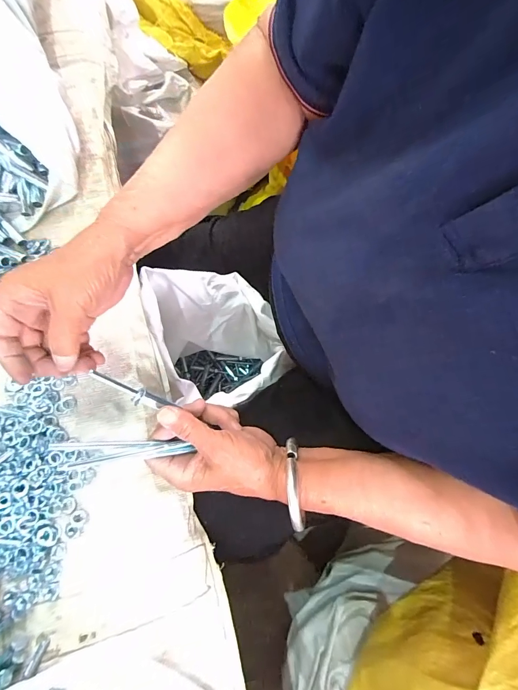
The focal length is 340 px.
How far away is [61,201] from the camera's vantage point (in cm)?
38.3

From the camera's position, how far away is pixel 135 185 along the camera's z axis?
0.267 m

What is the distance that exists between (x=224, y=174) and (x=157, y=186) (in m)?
0.059

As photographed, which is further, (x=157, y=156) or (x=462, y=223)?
(x=157, y=156)

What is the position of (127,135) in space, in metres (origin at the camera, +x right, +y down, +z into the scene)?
(-0.236, -0.375, 0.589)

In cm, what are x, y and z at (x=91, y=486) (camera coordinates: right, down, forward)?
(-15.8, 13.3, 31.8)

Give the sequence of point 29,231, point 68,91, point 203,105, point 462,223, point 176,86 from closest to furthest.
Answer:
point 462,223 < point 203,105 < point 29,231 < point 68,91 < point 176,86

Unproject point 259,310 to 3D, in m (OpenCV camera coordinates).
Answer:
(-0.001, -0.056, 0.537)

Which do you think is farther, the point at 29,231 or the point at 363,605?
the point at 363,605

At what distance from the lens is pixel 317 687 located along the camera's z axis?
415 millimetres

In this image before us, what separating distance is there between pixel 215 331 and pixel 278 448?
0.274 meters

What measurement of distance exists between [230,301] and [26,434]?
0.317 m

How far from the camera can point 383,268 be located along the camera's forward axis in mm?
228

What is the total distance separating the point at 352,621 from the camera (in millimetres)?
421

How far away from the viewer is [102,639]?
28.5 centimetres

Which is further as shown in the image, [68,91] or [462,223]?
[68,91]

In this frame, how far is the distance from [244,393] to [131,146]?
50.2cm

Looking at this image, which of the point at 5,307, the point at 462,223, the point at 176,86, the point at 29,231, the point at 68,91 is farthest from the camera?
the point at 176,86

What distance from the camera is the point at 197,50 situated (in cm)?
66.7

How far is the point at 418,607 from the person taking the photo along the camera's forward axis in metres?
0.379

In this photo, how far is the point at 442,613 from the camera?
0.363m

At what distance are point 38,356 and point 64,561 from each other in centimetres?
18.4

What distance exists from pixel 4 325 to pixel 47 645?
0.271 m
